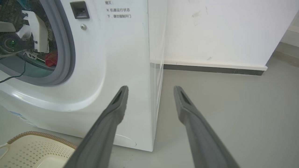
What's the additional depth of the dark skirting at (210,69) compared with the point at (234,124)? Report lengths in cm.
28.8 cm

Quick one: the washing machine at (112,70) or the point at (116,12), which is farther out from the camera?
the washing machine at (112,70)

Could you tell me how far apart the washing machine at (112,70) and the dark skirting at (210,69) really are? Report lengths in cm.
78.5 cm

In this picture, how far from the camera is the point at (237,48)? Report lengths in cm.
68.0 cm

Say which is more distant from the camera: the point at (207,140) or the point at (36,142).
the point at (36,142)

